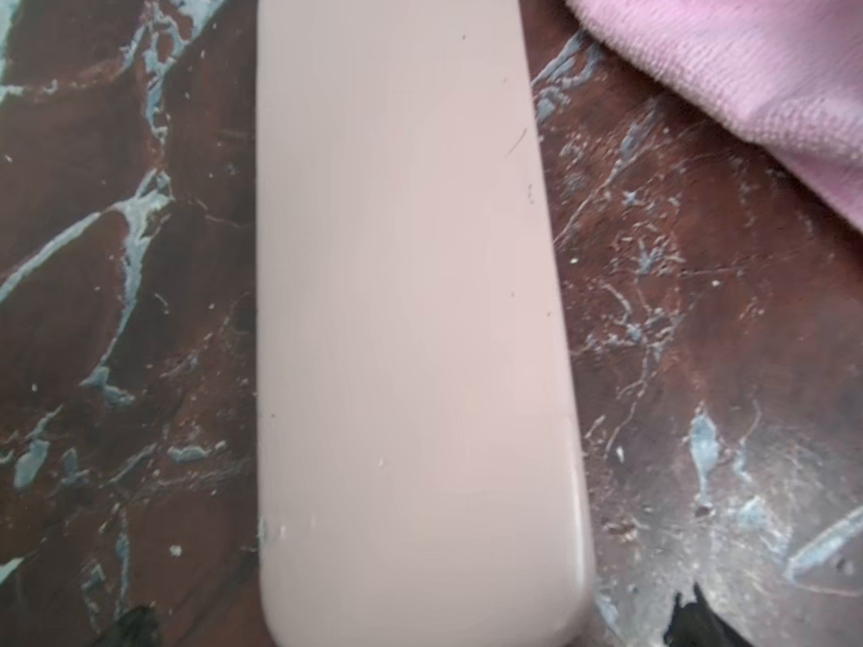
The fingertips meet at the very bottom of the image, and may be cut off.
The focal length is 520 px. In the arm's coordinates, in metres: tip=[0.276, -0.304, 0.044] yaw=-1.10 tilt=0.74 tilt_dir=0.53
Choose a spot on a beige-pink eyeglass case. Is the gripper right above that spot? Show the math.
Beige-pink eyeglass case: pixel (424, 493)
Where the gripper would land: (417, 617)
Gap right in the picture ≈ 0.001 m
Gap up in the picture ≈ 0.022 m
Picture right, in the arm's axes = (cos(yaw), sin(yaw)) = (cos(-1.10), sin(-1.10)) = (0.454, -0.891)
Picture up, in the arm's axes = (-sin(yaw), cos(yaw)) = (0.891, 0.454)
Move = gap right × picture right + gap up × picture up = 0.001 × (0.454, -0.891) + 0.022 × (0.891, 0.454) = (0.020, 0.009) m
Goal = tip + move = (0.276, -0.304) + (0.020, 0.009) = (0.296, -0.295) m
Length of the move = √(0.020² + 0.009²) = 0.022 m
Lined up (within 0.02 m)? 0.022 ≥ 0.02, so no
